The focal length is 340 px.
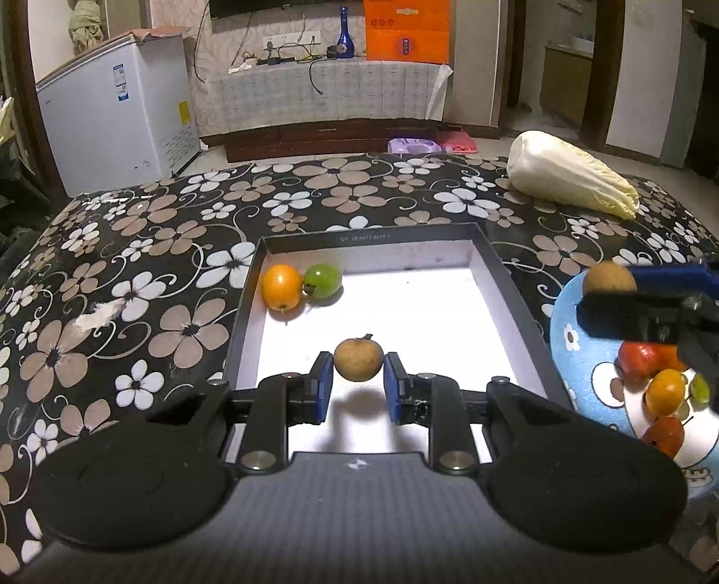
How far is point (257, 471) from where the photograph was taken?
0.189 ft

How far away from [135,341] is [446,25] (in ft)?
5.608

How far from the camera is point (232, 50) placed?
1591mm

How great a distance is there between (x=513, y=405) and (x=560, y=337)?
14.6 centimetres

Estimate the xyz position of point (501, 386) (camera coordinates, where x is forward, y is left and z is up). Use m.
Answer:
(0.093, -0.044, -0.032)

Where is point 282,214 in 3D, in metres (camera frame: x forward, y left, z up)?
(0.366, 0.085, 0.077)

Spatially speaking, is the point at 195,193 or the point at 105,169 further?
the point at 105,169

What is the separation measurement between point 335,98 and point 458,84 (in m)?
0.850

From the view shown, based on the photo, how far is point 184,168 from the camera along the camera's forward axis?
5.694ft

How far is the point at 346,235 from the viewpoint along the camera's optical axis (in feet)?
0.845

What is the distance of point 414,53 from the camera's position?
1.353 m

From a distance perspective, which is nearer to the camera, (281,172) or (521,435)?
(521,435)

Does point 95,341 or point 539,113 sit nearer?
point 95,341

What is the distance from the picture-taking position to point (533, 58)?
249.2 cm

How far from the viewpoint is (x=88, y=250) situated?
33.4 cm

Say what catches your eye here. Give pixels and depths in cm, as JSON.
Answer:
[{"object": "orange fruit", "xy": [282, 288], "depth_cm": 23.3}, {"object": "box", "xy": [490, 256], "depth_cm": 23.5}]

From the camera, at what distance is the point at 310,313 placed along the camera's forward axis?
0.249 m

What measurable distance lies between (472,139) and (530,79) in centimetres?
169.2
